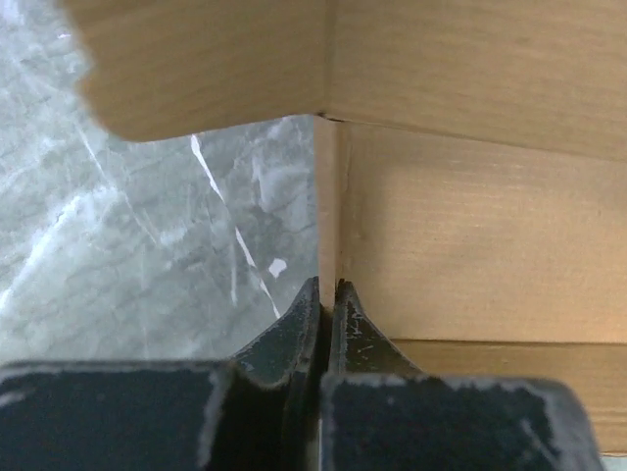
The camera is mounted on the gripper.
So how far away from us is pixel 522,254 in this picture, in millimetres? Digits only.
160

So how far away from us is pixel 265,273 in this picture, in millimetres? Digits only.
178

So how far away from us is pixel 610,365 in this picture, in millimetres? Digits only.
164

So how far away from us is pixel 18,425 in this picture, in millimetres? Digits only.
33

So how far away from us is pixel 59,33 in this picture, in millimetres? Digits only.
167

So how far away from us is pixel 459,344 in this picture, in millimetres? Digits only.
174

